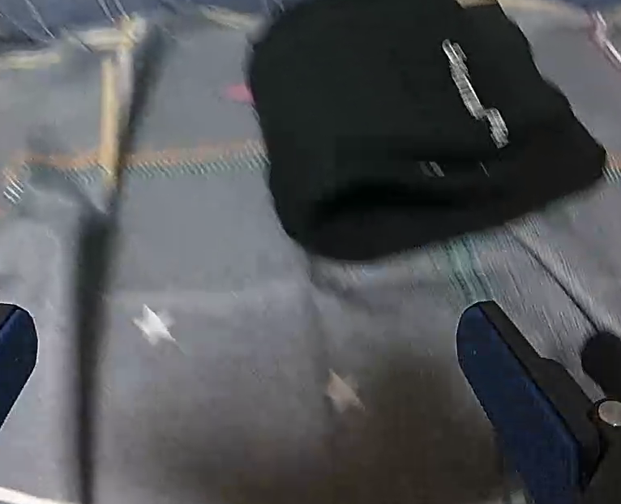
Prompt: Say whether the spot at (120, 172) sits closer to the lens than the spot at (584, 278) does. Return a boolean.
Response: False

Prompt: How far away from the viewer does the spot at (268, 292) sit?
Response: Approximately 8.5 inches

Prompt: Is the distance from the camera to the spot at (249, 407) smaller than the distance from the camera to the spot at (38, 85)? Return a boolean.
Response: True

Prompt: Is the separation between the spot at (293, 38) and the camera under 20 inches? Return a boolean.
Response: True

Prompt: What is the distance between the camera and the spot at (481, 376)?
Response: Approximately 4.1 inches

Prompt: Please give distance of the spot at (268, 292) from the spot at (584, 278).
Response: Approximately 5.5 inches

